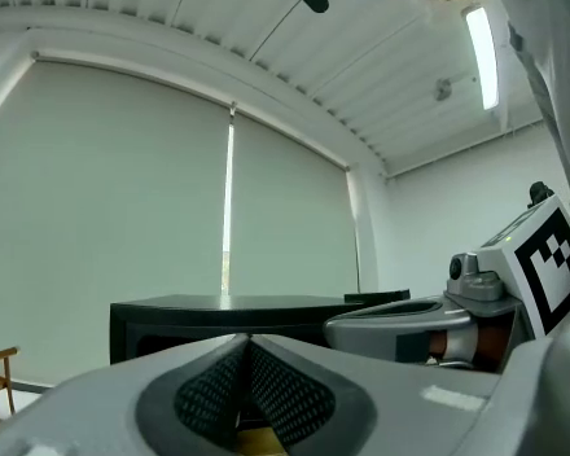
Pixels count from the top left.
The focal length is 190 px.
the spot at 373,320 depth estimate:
133 millimetres
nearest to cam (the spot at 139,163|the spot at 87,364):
the spot at 87,364
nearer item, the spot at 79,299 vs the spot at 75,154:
the spot at 79,299
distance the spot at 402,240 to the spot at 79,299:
3770 millimetres
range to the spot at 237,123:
1590 millimetres
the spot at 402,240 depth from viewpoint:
3025 millimetres
